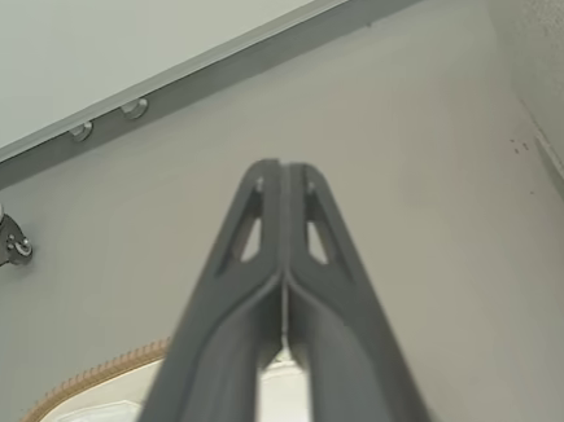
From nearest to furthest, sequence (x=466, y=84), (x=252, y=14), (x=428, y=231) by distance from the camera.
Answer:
(x=428, y=231) < (x=466, y=84) < (x=252, y=14)

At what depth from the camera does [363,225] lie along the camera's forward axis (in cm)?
61.4

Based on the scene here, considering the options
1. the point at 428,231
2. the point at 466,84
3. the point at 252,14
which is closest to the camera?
the point at 428,231

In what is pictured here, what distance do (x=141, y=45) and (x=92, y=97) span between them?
0.342 ft

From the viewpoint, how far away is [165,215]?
74.1cm

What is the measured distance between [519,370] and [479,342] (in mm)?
35

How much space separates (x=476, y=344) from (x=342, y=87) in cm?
33.1

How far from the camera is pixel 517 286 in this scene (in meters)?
0.522

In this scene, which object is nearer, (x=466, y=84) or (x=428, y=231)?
(x=428, y=231)

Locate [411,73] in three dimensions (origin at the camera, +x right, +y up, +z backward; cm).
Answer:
(14.2, 15.1, -69.0)

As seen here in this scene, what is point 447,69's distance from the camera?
67.0 cm

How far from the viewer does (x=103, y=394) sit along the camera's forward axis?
48.0 centimetres

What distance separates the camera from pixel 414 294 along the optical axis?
0.557 m

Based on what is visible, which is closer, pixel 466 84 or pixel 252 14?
pixel 466 84

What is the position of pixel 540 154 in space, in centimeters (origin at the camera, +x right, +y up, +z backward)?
(23.0, 5.1, -57.3)

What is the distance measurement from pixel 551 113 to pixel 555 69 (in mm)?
45

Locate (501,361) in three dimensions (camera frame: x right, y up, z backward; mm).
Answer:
(164, -112, -500)

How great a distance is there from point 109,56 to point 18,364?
0.366 m

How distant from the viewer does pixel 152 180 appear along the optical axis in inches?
30.91

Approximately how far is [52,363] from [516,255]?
484mm

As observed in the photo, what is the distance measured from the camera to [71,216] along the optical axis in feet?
2.690

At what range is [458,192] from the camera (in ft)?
1.934
